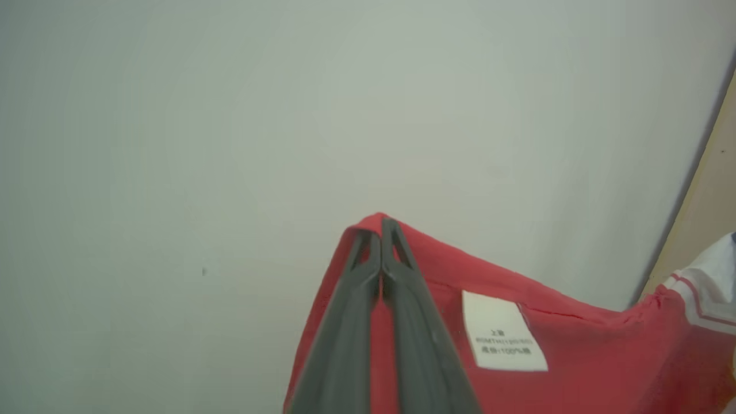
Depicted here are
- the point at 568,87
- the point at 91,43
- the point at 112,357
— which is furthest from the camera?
the point at 568,87

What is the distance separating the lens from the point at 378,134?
1.332ft

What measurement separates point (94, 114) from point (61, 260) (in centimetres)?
15.7

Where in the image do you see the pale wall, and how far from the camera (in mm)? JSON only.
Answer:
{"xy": [229, 115], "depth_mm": 316}

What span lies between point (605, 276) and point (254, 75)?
1029 millimetres

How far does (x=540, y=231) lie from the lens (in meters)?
0.66

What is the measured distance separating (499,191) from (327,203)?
367 millimetres

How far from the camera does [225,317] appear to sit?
0.37 m

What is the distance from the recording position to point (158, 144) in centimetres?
29.2

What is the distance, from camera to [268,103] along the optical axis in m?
0.33

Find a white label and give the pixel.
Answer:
[499,333]

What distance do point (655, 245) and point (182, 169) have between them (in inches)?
51.33

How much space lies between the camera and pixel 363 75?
14.77 inches

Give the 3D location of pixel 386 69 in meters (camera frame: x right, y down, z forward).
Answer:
(0.025, -0.209, 0.386)

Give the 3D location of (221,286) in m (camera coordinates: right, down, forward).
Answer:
(-0.193, 0.090, 0.358)

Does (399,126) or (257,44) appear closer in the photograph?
(257,44)

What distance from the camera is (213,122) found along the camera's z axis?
1.020 feet

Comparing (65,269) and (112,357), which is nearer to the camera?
(65,269)

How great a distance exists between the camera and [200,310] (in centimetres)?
35.3
